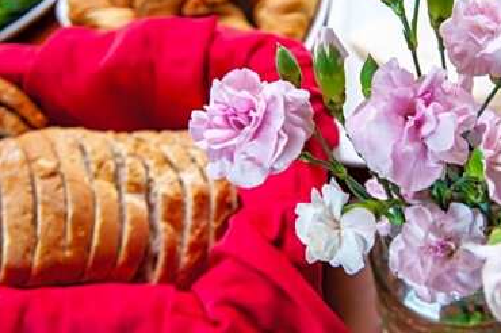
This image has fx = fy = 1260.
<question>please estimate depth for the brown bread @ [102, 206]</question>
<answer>69.2 centimetres.</answer>
